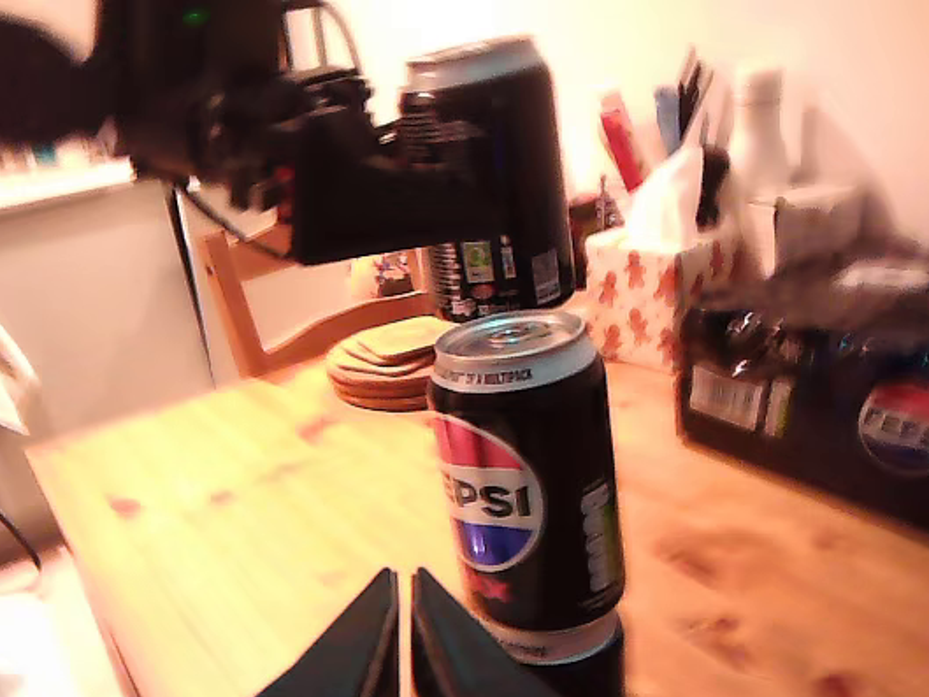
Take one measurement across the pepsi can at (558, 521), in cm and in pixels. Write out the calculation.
Actual span ≈ 6.0 cm
Edge pixels: (454, 532), (616, 515)
Apparent span = √((616 - 454)² + (532 - 515)²) = 163 px
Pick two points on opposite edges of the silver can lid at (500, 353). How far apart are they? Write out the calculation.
Actual span ≈ 5.2 cm
Edge pixels: (435, 363), (586, 340)
Apparent span = √((586 - 435)² + (363 - 340)²) = 153 px
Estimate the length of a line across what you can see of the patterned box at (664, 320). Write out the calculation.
Actual span ≈ 12.0 cm
Edge pixels: (662, 247), (667, 370)
Apparent span = √((667 - 662)² + (370 - 247)²) = 123 px
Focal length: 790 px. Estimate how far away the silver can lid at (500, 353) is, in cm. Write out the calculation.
Depth = focal length · actual span / apparent span = 790 · 5.2 / 153 = 26.8 cm
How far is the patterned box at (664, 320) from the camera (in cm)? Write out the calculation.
Depth = focal length · actual span / apparent span = 790 · 12.0 / 123 = 77.1 cm
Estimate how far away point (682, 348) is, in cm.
62.5
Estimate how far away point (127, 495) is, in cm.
71.6
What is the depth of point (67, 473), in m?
0.777
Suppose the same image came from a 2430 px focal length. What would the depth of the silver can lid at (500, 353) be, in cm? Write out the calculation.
Depth = focal length · actual span / apparent span = 2430 · 5.2 / 153 = 82.6 cm
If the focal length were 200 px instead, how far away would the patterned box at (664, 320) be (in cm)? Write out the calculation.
Depth = focal length · actual span / apparent span = 200 · 12.0 / 123 = 19.5 cm
